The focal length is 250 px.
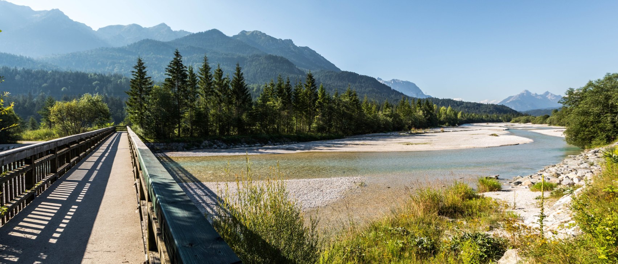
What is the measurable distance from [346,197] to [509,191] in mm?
6921

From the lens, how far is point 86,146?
43.3 feet

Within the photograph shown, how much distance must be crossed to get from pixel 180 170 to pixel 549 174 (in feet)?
74.5

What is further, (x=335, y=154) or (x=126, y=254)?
(x=335, y=154)

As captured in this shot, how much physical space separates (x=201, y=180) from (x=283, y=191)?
12.2 meters

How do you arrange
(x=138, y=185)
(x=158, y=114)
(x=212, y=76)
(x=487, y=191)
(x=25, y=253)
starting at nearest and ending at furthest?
(x=25, y=253), (x=138, y=185), (x=487, y=191), (x=158, y=114), (x=212, y=76)

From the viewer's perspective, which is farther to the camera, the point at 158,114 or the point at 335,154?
the point at 158,114

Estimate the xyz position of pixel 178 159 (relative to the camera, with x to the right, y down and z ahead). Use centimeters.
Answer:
(-1277, 273, 2486)

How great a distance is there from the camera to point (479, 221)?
6891mm

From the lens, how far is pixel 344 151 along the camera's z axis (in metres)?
31.4

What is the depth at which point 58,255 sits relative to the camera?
298cm

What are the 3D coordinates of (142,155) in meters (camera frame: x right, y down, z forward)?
(-2.28, 0.32, 3.48)

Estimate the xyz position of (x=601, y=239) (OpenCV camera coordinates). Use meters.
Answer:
(3.61, 1.34, 3.14)

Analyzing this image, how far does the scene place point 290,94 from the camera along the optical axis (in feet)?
170

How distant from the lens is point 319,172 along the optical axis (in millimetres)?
18484

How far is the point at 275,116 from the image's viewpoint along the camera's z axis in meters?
48.2

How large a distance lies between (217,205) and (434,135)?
59.4 m

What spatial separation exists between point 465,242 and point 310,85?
5097 centimetres

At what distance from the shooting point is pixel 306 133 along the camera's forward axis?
50625 mm

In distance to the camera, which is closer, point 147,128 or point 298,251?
point 298,251

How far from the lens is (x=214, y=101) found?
43625mm

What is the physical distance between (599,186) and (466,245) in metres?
3.90

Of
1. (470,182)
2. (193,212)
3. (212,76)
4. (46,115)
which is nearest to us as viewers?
(193,212)
